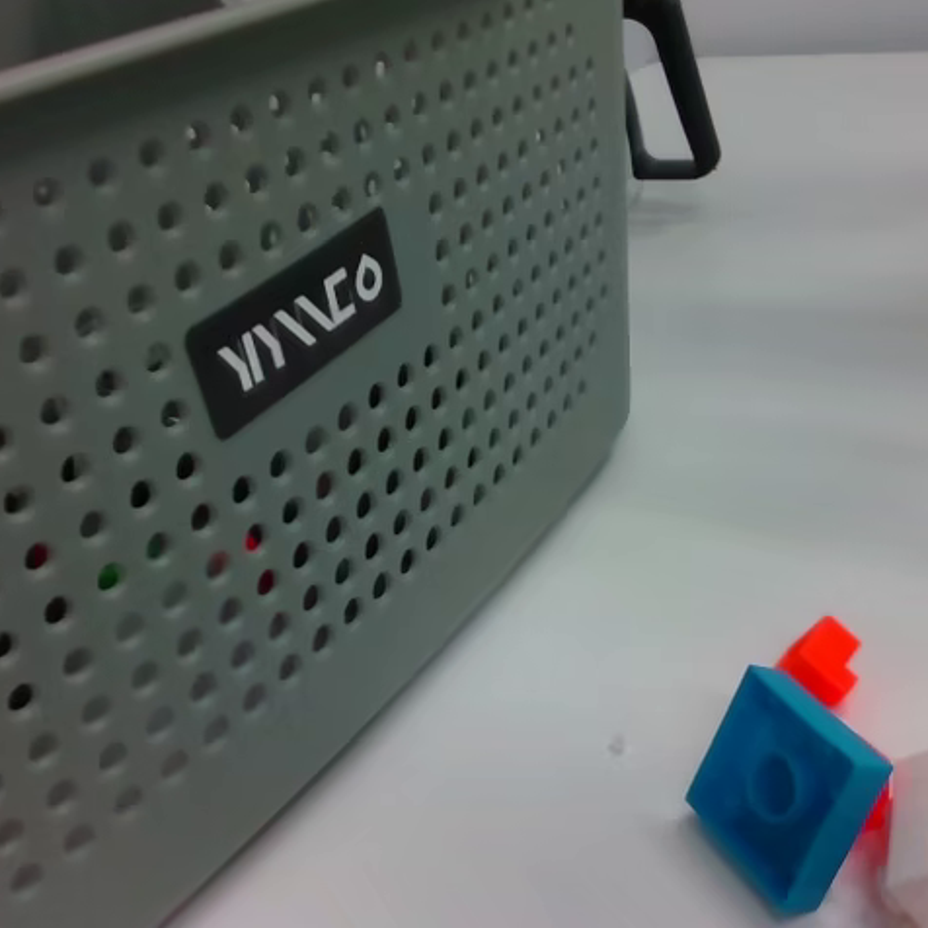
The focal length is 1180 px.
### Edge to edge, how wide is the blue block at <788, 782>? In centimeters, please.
3.2 cm.

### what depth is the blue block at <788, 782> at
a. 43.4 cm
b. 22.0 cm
b

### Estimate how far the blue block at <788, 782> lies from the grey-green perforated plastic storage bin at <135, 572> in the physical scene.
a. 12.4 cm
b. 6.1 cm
a

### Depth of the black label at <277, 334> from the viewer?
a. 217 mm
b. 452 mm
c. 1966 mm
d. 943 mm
a

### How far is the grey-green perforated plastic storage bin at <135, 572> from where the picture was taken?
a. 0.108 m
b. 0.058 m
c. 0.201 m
c

